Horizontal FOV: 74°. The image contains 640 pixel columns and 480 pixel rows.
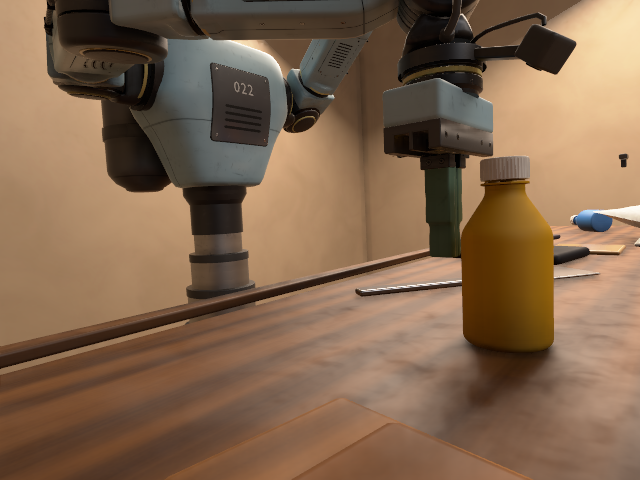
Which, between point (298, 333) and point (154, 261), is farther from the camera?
point (154, 261)

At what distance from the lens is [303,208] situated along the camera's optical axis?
109.60 inches

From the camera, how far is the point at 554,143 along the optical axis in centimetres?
244.5

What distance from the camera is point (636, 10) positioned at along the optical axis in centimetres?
215.4

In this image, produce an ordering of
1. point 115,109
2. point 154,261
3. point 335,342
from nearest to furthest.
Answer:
point 335,342
point 115,109
point 154,261

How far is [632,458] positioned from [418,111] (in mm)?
230

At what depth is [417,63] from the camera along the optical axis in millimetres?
321

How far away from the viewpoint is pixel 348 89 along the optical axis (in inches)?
123.82

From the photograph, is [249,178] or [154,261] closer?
[249,178]

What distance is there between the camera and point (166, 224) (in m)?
2.038

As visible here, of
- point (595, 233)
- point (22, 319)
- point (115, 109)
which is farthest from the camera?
point (22, 319)

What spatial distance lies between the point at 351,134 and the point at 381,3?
2928 mm

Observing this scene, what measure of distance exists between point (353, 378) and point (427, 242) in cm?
284.8

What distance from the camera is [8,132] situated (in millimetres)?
1553

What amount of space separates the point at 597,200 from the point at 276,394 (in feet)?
8.611

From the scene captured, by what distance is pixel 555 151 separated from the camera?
96.26 inches

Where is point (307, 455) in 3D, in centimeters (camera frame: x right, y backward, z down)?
(-0.5, -16.4, 8.4)

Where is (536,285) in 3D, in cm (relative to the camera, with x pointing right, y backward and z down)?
(15.0, -29.1, 3.1)

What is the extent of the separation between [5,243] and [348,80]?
7.950 feet

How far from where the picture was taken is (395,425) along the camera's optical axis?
0.158m

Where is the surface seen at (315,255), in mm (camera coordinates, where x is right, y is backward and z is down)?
(-31, -2883, 106)

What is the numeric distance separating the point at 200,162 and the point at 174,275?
1437 mm

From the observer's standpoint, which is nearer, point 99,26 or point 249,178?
point 99,26
